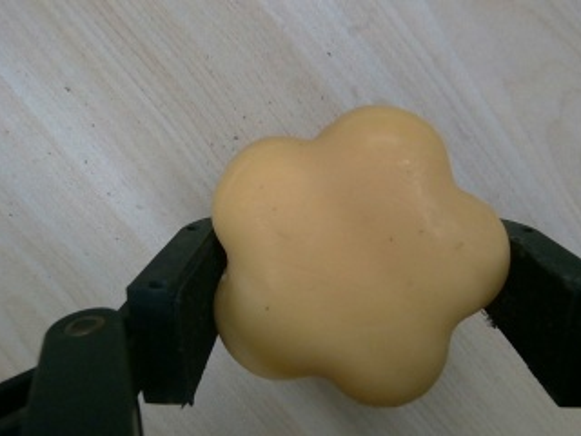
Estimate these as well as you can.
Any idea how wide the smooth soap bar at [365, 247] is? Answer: Approx. 5.5 cm.
